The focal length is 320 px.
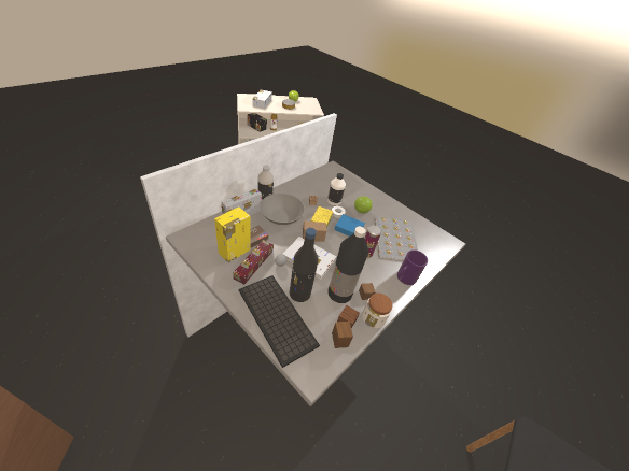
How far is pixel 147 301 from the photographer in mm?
1936

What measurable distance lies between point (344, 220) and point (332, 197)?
0.485 ft

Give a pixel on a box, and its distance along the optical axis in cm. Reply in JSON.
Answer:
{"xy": [348, 225], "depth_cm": 135.7}

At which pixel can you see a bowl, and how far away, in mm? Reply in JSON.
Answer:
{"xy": [282, 209], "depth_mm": 1411}

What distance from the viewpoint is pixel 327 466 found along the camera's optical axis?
1482 millimetres

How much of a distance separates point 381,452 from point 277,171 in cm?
143.6

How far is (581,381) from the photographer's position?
196.1cm

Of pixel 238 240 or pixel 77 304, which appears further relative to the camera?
pixel 77 304

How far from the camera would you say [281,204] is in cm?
141.7

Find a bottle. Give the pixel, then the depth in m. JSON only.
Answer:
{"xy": [304, 269], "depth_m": 0.967}

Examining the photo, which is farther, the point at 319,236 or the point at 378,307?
the point at 319,236

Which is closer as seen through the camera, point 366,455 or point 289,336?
point 289,336

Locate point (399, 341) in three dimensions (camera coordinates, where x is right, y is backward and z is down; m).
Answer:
(0.517, -1.981, 0.649)

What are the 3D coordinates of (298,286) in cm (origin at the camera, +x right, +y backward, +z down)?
(-5.1, -103.0, 16.4)

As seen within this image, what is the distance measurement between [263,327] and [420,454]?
1.174m

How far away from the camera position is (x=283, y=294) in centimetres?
108.8

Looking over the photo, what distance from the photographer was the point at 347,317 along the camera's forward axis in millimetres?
1015

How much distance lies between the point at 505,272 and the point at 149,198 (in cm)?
254.2

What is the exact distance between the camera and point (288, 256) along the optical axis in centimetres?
120.1

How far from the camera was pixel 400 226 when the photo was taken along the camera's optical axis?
1.429 m
